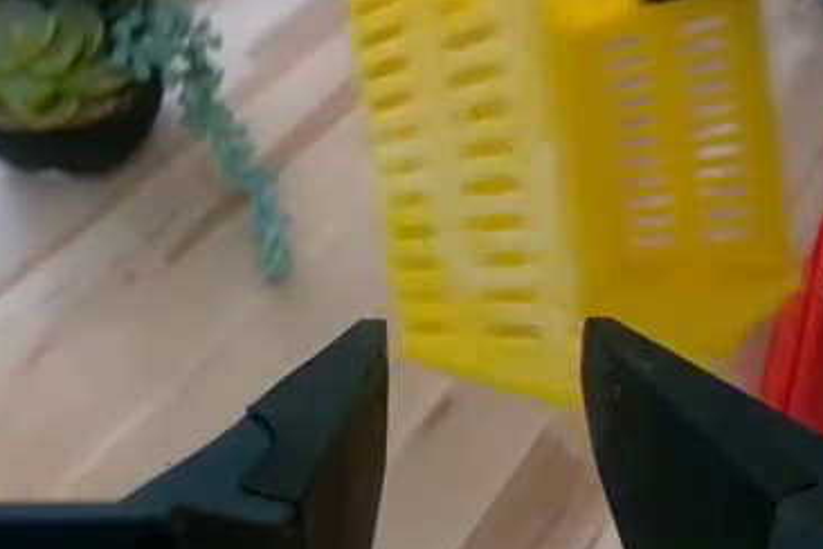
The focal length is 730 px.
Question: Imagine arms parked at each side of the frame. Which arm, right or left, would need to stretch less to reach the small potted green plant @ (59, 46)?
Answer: left

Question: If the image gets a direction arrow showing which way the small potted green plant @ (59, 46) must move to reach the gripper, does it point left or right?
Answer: right

